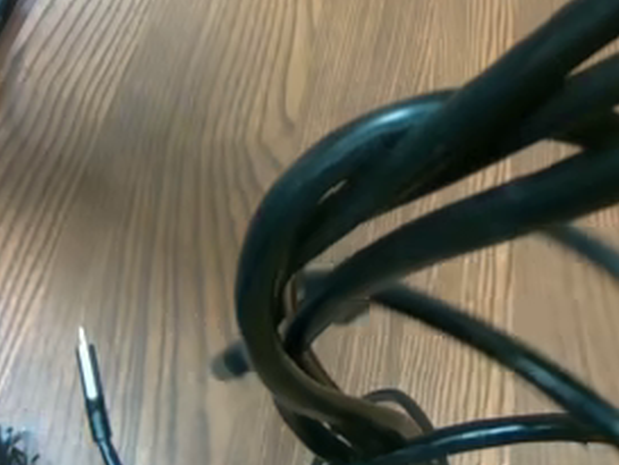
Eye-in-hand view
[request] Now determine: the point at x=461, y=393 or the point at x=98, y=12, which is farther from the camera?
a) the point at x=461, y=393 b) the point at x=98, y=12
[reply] b)
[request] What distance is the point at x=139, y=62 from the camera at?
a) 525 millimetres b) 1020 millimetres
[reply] a)
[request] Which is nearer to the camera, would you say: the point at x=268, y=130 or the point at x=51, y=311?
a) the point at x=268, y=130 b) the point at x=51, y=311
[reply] b)
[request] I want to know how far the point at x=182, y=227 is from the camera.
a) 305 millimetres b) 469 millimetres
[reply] b)
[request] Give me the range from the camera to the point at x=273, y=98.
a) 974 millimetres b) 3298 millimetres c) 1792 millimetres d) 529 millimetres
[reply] d)
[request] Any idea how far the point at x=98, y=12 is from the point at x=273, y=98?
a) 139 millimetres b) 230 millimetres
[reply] a)
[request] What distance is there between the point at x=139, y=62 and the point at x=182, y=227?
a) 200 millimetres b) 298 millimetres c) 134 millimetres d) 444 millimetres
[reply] c)
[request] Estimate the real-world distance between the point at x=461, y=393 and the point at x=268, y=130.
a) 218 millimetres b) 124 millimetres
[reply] a)
